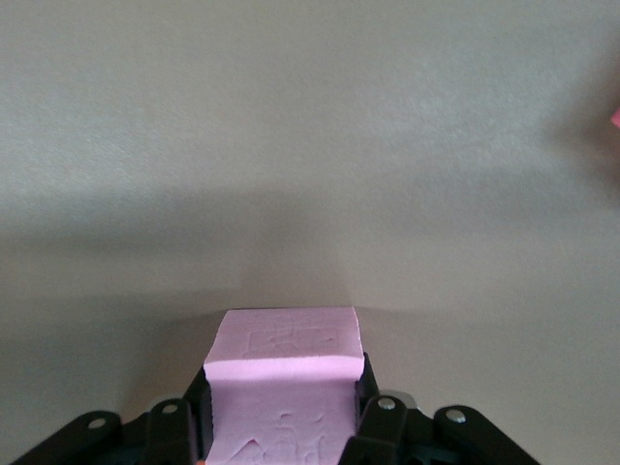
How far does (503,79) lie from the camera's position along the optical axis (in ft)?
0.547

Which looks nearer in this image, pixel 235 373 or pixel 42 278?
pixel 235 373

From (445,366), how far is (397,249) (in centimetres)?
6.6

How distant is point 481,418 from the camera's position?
0.346 feet

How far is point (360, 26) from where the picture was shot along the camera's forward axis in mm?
165

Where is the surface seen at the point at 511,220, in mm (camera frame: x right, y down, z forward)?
(94, -7, 177)

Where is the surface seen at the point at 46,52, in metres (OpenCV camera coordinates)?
(-0.120, -0.082, 0.169)

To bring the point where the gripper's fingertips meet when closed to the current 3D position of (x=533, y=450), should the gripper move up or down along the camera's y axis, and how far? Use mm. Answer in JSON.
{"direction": "down", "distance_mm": 55}

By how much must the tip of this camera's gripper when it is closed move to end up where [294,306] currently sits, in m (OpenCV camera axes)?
(0.002, -0.024, 0.019)

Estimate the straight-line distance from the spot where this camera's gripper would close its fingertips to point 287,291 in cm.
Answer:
3.7

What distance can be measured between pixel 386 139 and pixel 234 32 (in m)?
0.083

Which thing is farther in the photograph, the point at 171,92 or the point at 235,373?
the point at 171,92

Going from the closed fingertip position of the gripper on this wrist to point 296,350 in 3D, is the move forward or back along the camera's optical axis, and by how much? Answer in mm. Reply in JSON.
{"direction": "back", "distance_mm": 29}

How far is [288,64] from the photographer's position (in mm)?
168

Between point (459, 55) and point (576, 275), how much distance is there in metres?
0.119

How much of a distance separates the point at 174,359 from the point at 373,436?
124mm

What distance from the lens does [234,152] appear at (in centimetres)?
17.4

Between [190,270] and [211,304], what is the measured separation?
1.9 centimetres

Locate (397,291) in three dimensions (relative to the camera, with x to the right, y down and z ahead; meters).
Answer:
(0.042, 0.028, 0.183)

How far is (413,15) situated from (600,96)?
0.091 meters

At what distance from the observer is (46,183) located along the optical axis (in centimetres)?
17.7

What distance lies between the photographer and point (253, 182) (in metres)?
0.175

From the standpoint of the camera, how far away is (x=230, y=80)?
0.556ft

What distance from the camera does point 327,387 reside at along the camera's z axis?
130mm
